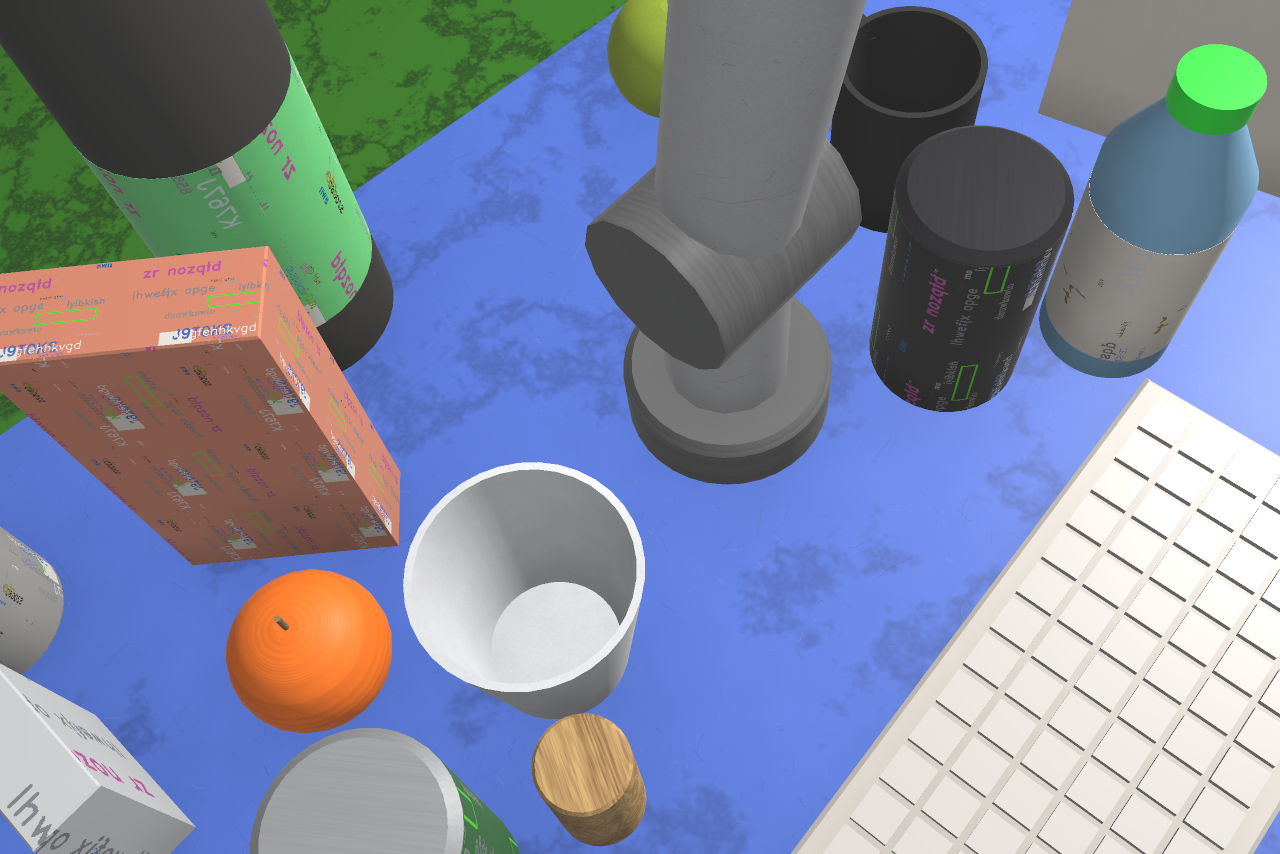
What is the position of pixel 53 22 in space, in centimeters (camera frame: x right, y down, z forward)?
(-18.3, -12.6, 38.8)

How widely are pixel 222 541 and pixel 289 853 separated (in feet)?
0.628

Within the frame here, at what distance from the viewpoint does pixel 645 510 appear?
55.0 cm

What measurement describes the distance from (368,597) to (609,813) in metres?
0.134

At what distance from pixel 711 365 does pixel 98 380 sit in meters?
0.209

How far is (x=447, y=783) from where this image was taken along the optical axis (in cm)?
38.2

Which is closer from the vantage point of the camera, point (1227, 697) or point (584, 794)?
point (584, 794)

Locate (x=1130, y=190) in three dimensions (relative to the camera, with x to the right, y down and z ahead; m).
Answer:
(0.183, -0.088, 0.465)

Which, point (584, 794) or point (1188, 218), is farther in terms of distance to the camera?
point (1188, 218)

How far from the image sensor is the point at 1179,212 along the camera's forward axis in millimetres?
459

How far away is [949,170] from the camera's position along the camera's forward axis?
0.471 meters

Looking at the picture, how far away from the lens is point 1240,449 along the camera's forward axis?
20.58 inches

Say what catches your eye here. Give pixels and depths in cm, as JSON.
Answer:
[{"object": "cylinder", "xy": [589, 779], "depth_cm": 43.2}, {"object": "can", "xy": [966, 264], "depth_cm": 45.6}]

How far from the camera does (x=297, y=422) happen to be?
1.457 feet

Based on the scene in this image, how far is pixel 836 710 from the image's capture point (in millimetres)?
503

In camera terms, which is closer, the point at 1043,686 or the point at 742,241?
the point at 742,241

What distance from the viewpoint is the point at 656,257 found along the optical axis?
0.421 metres

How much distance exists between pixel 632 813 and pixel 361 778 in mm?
121
